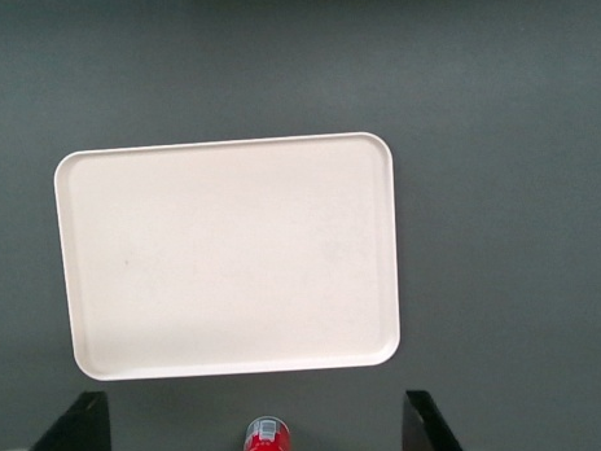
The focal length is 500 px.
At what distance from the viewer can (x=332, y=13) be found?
21.64 inches

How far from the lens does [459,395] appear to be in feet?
1.967

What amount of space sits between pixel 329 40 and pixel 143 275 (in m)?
0.339

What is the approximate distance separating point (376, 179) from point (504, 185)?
147mm

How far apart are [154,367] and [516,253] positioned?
0.443m

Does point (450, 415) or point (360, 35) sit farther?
point (450, 415)

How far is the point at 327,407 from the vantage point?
596 millimetres

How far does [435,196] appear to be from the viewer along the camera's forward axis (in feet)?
1.883

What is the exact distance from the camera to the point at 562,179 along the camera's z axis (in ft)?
1.895

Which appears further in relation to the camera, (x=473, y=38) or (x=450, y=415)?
(x=450, y=415)

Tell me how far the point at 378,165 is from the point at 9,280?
0.448 metres

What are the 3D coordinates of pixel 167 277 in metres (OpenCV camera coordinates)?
(-0.154, 0.061, 0.573)

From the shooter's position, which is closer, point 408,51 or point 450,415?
point 408,51

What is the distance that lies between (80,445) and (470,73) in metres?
0.550

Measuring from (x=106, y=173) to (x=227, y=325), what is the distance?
0.223 m

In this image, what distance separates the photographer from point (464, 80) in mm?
562

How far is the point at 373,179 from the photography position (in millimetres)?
569

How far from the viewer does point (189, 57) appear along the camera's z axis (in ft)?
1.800

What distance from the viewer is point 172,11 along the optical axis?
54.3 cm

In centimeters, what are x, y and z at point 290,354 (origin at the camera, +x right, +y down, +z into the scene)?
(-1.2, 15.2, 58.7)

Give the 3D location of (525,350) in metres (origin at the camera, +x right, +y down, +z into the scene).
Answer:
(0.265, 0.148, 0.597)
